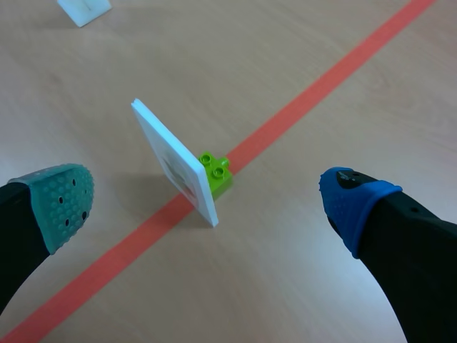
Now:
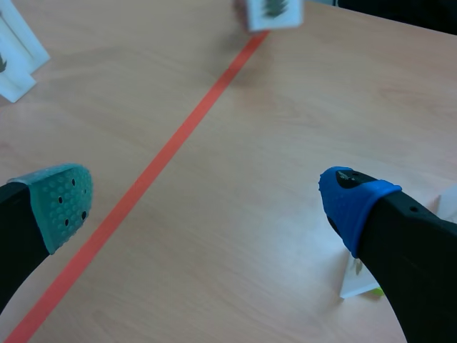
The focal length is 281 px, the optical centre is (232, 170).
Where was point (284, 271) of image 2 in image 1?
out of view
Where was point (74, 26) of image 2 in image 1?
out of view
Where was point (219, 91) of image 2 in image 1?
[345, 71]
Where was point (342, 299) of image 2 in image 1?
out of view
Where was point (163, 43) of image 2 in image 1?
out of view
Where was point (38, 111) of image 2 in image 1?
[104, 43]
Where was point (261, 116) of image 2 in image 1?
[404, 124]
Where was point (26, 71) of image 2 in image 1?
out of view
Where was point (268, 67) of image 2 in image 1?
[428, 51]
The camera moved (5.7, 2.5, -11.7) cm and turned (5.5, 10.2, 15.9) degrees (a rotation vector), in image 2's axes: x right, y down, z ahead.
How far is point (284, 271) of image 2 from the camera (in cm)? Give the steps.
In image 1: out of view, so can't triangulate
Depth ≈ 29.6 cm
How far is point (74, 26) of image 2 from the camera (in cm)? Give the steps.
In image 1: out of view, so can't triangulate
Depth ≈ 53.3 cm
